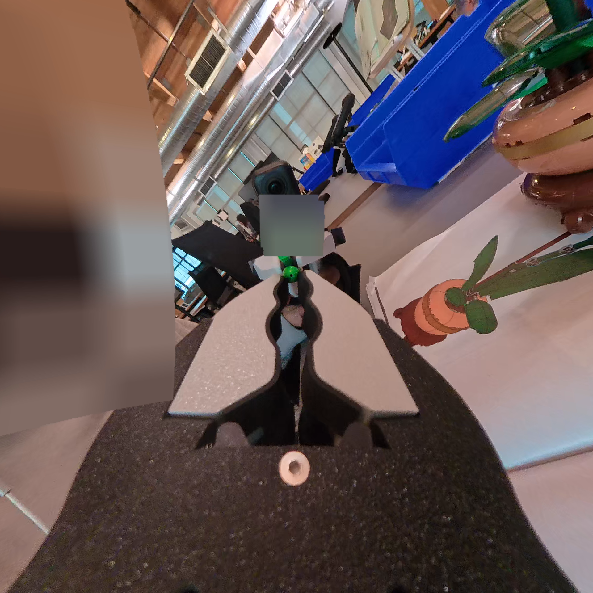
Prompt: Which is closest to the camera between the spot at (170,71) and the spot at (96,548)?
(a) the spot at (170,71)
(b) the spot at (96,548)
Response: b

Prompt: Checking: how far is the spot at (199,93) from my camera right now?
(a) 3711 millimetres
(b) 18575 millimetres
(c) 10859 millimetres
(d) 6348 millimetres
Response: a

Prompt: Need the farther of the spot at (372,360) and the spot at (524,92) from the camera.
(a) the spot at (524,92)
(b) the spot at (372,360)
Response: a

